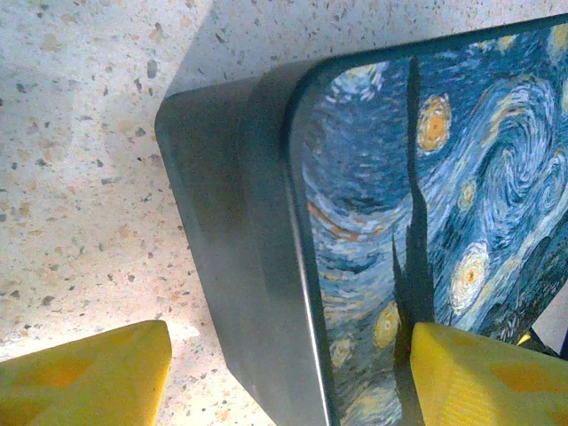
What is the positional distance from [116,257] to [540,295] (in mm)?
175

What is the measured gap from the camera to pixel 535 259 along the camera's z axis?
0.449 ft

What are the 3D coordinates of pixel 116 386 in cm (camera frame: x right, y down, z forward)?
(-3.3, 3.4, 6.7)

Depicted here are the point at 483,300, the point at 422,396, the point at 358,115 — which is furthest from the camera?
the point at 483,300

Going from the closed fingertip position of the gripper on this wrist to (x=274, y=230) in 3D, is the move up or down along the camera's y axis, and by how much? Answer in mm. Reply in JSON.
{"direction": "up", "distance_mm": 31}

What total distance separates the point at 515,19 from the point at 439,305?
0.801 feet

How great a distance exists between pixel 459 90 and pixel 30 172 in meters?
0.112

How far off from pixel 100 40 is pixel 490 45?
0.336 ft

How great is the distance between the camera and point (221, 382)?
15.1 cm

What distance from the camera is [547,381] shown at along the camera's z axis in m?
0.063

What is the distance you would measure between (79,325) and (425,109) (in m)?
0.118

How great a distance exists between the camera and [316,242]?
62mm

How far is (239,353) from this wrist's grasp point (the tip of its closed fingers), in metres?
0.037

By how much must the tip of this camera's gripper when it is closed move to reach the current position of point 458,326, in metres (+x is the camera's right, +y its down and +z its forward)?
(0.054, 0.001, 0.015)

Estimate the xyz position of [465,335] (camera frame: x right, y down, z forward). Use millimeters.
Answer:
(42, 29, 80)

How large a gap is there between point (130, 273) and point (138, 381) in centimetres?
4.8

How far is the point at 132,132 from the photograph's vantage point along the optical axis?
0.108 metres

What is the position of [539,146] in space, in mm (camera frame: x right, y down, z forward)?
(84, -22, 112)

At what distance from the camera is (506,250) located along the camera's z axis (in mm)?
117

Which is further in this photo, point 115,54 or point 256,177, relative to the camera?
point 115,54

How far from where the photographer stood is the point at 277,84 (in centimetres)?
5.9

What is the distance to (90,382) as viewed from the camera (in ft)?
0.200

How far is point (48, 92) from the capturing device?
0.305 ft

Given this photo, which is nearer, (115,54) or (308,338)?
(308,338)

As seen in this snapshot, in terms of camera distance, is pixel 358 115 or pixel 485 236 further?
pixel 485 236

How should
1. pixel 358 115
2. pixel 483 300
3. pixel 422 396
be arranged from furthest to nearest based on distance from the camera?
1. pixel 483 300
2. pixel 422 396
3. pixel 358 115

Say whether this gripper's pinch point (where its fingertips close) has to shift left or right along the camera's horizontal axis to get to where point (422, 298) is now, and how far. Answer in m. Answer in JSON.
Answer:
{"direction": "right", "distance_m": 0.034}
